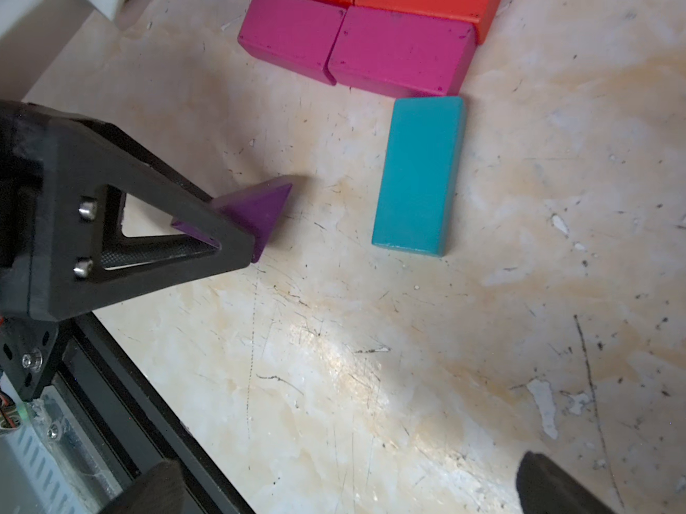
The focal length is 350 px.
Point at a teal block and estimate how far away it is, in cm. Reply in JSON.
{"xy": [428, 121], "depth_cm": 14.7}
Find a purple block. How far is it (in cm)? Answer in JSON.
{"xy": [289, 32], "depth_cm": 17.8}
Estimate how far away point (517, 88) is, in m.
0.148
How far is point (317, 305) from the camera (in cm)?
18.1
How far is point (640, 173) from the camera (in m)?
0.130
